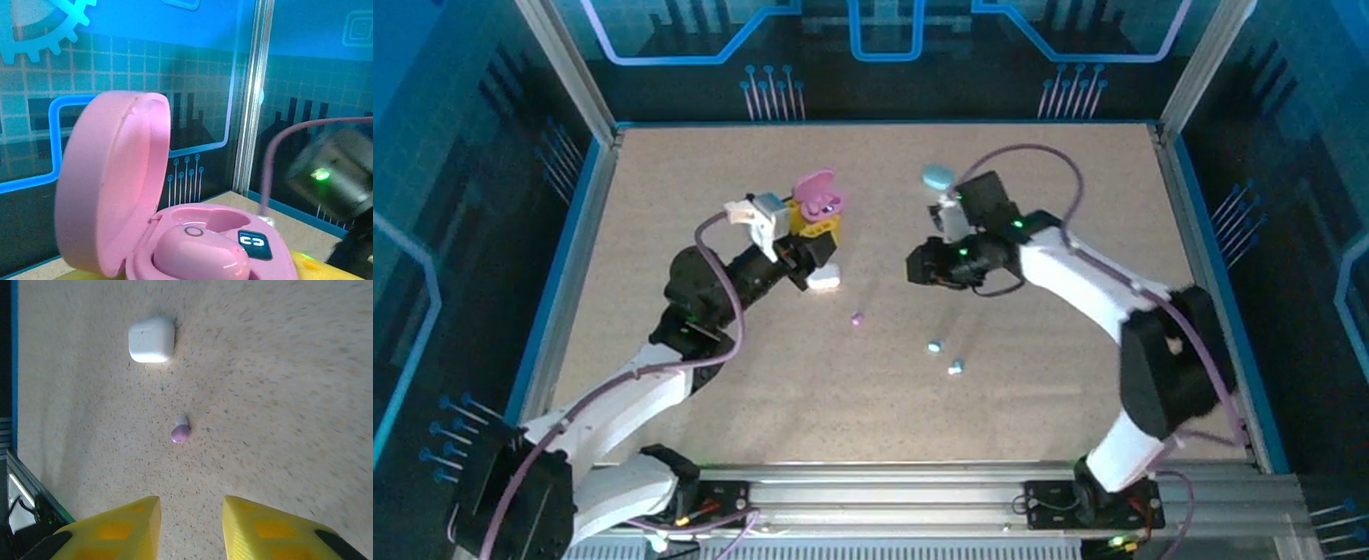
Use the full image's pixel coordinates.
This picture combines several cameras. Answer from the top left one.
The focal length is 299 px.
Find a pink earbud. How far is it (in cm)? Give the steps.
Location: (202, 262)
Edges: (160, 239), (248, 278)
Size in pixels = √((248 − 160)² + (278 − 239)²) = 96 px
Actual size ≈ 2.0 cm
Distance = focal length × actual size / size in pixels = 299 × 2.0 / 96 = 6.2 cm
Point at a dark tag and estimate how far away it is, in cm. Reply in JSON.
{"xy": [254, 244], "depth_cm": 7.5}
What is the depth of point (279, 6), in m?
0.774
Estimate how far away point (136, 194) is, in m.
0.090
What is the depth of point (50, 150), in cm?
51.8
